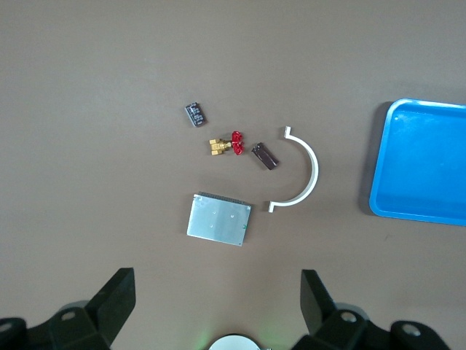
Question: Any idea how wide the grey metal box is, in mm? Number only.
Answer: 130

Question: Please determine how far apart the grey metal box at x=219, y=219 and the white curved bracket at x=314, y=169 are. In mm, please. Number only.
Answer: 242

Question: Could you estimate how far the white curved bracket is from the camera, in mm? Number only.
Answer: 634

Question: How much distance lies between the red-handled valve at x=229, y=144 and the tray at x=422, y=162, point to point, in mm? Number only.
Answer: 451

